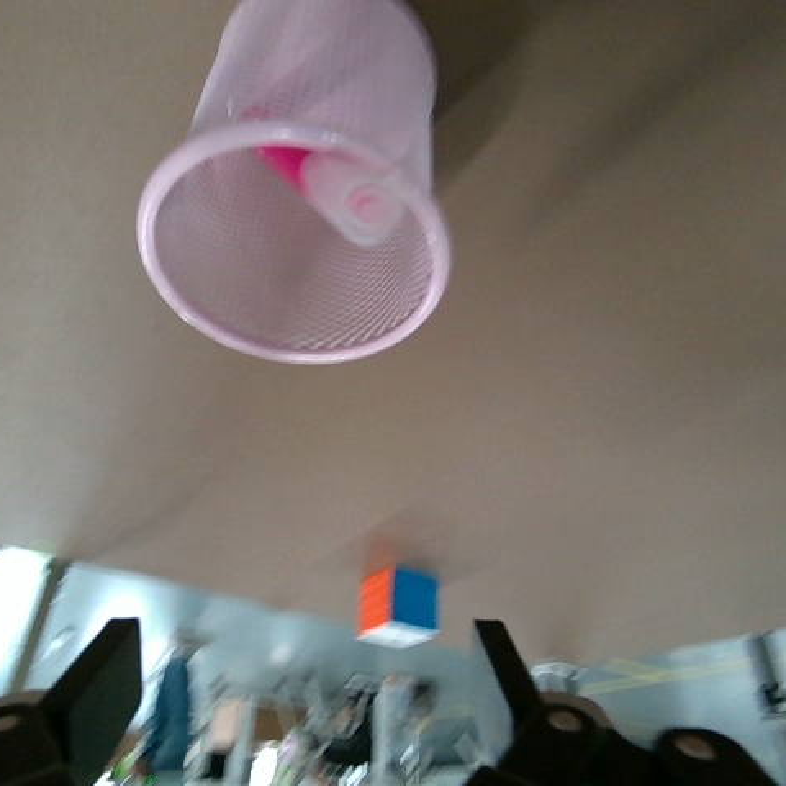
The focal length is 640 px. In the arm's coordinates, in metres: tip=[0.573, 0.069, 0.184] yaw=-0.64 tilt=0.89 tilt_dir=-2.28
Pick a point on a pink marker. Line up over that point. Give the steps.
Pink marker: pixel (336, 190)
Spot straight below the gripper: (338, 334)
Offset right in the picture ≈ -0.002 m
Offset up in the picture ≈ 0.041 m
Picture right, in the arm's axes = (cos(yaw), sin(yaw)) = (cos(-0.64), sin(-0.64)) = (0.802, -0.597)
Picture up, in the arm's axes = (-sin(yaw), cos(yaw)) = (0.597, 0.802)
Move = offset right × picture right + offset up × picture up = -0.002 × (0.802, -0.597) + 0.041 × (0.597, 0.802) = (0.023, 0.034) m
Goal = tip + move = (0.573, 0.069) + (0.023, 0.034) = (0.596, 0.103) m
Distance to move = √(0.023² + 0.034²) = 0.041 m
Already lined up (within 0.02 m)? 0.041 ≥ 0.02, so no
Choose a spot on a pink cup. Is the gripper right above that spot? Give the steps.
Pink cup: pixel (297, 213)
Spot straight below the gripper: (338, 334)
Offset right in the picture ≈ -0.019 m
Offset up in the picture ≈ 0.012 m
Picture right, in the arm's axes = (cos(yaw), sin(yaw)) = (cos(-0.64), sin(-0.64)) = (0.802, -0.597)
Picture up, in the arm's axes = (-sin(yaw), cos(yaw)) = (0.597, 0.802)
Move = offset right × picture right + offset up × picture up = -0.019 × (0.802, -0.597) + 0.012 × (0.597, 0.802) = (-0.008, 0.021) m
Goal = tip + move = (0.573, 0.069) + (-0.008, 0.021) = (0.565, 0.090) m
Distance to move = √((-0.008)² + 0.021²) = 0.022 m
Lined up (within 0.02 m)? 0.022 ≥ 0.02, so no
